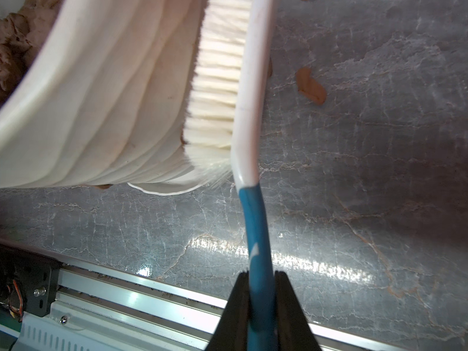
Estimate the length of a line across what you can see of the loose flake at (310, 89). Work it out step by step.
Real size ≈ 4.6 cm
Opposite edges: (297, 70), (321, 104)
Size in pixels = sqrt((321 - 297)^2 + (104 - 70)^2) = 42 px
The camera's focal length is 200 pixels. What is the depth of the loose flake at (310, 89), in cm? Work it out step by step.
Depth = focal length * real size / size in pixels = 200 * 4.6 / 42 = 21.9 cm
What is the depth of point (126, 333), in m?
0.248
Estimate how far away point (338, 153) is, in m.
0.205
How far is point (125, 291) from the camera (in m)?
0.254
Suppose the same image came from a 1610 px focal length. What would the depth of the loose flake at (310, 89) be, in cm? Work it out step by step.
Depth = focal length * real size / size in pixels = 1610 * 4.6 / 42 = 176.3 cm
